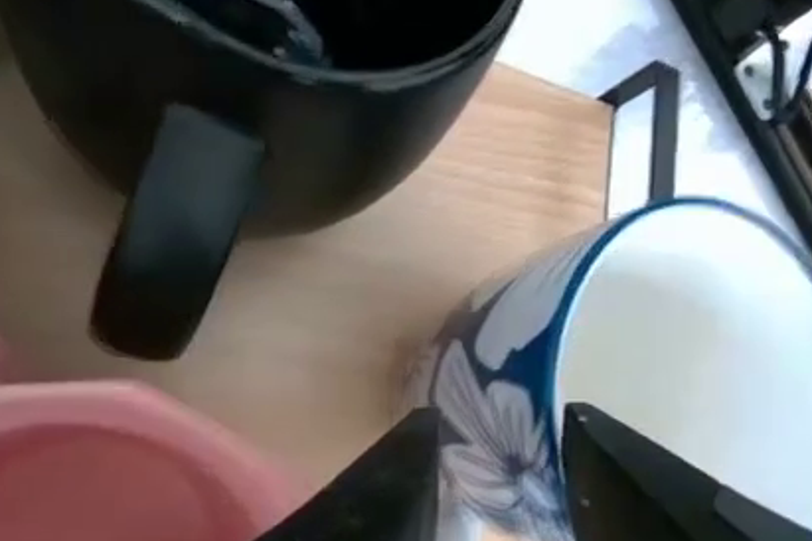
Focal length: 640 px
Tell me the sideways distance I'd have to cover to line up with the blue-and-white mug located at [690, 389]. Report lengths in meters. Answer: right 0.055 meters
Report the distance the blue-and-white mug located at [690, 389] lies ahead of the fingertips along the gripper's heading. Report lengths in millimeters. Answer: ~51 millimeters
